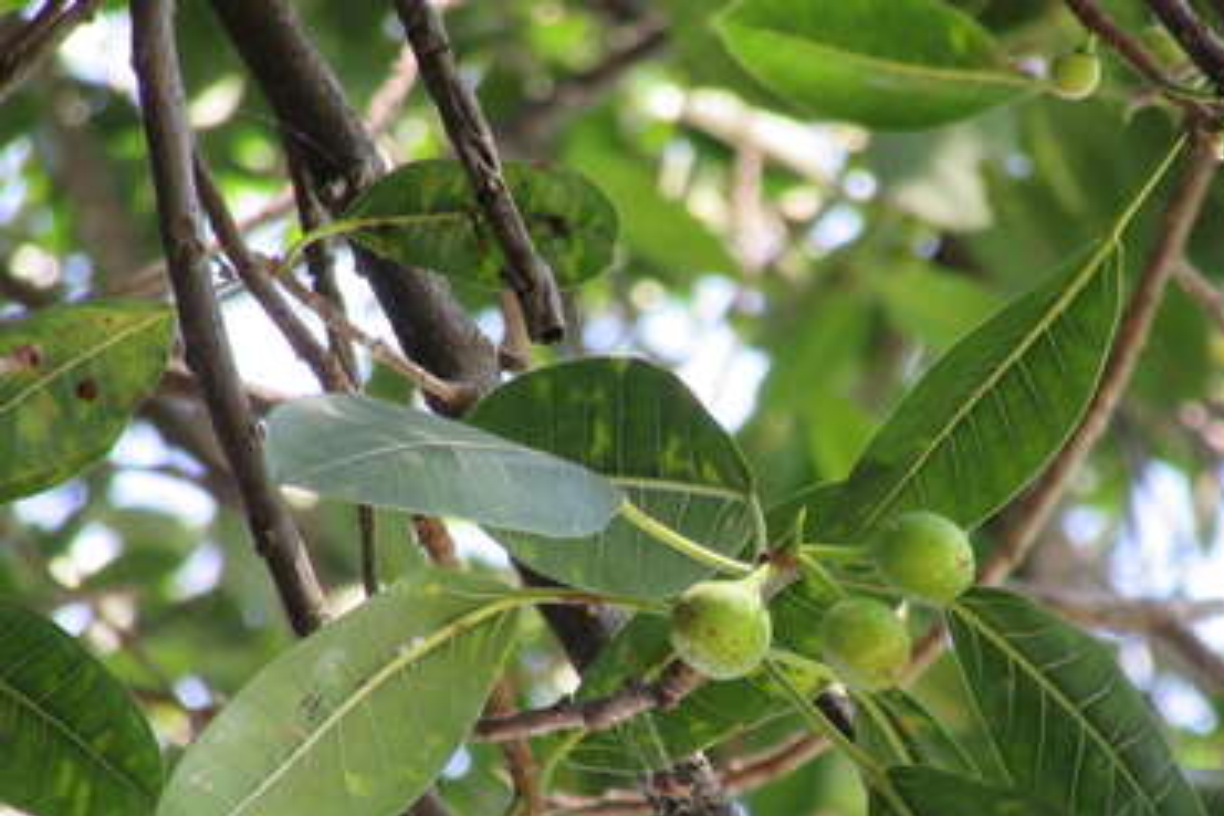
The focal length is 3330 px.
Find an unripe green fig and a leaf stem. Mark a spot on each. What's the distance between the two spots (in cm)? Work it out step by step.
Unripe green fig: pixel (721, 628), depth ≈ 42.3 cm
Leaf stem: pixel (681, 542), depth ≈ 44.4 cm
Offset in the image plane ≈ 1.3 cm
Depth offset = 44.4 - 42.3 = 2.1 cm
Total distance = √(offset in the image plane² + depth offset²) = √(1.3² + 2.1²) = 2.5 cm
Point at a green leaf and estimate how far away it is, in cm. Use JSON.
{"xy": [1096, 761], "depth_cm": 47.5}
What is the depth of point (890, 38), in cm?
59.2
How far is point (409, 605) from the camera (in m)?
0.447
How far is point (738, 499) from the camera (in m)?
0.465
